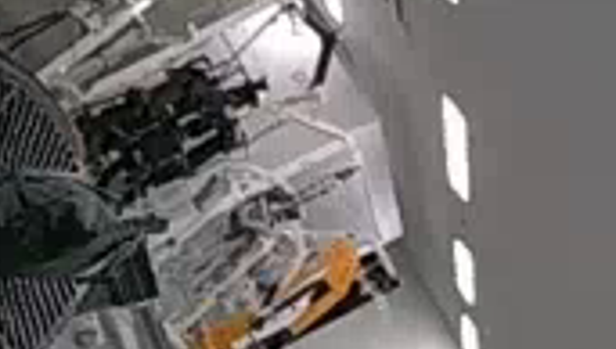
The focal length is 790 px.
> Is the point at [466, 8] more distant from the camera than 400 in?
no
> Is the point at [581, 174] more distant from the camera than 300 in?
no
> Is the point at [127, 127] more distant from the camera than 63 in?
yes
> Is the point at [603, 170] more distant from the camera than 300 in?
no
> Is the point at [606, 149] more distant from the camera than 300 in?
no
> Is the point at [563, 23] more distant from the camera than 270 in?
no
